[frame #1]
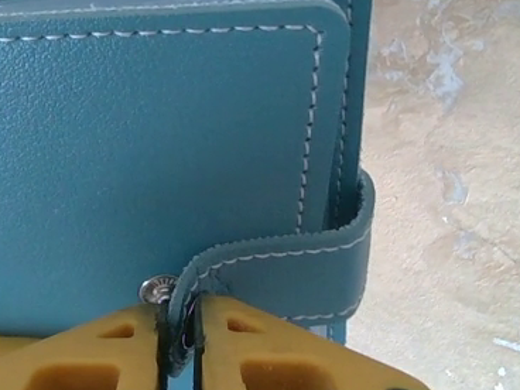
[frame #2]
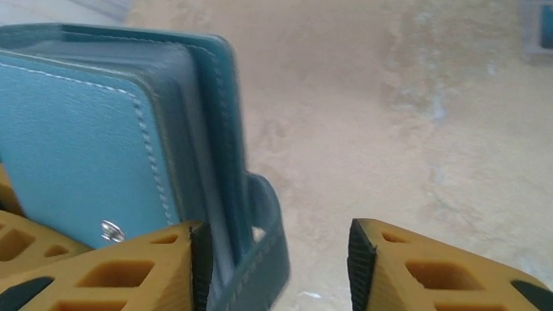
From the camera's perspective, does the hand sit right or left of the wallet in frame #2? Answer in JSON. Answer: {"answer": "right"}
